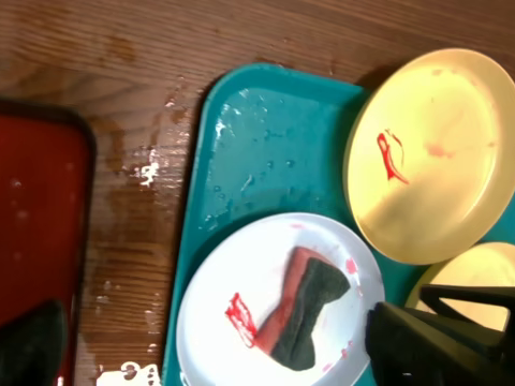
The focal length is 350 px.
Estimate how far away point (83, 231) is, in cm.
25.7
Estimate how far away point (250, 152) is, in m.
0.283
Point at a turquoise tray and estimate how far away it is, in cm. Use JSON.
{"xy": [281, 112], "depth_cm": 28.6}
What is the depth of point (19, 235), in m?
0.246
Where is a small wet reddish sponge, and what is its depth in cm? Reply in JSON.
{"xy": [317, 283], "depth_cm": 28.0}
